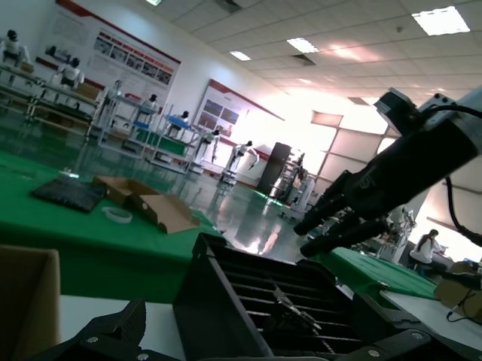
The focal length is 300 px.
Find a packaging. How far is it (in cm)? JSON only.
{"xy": [168, 212], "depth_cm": 117.7}
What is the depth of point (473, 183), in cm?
607.9
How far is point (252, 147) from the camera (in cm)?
843.1
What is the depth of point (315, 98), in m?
8.654
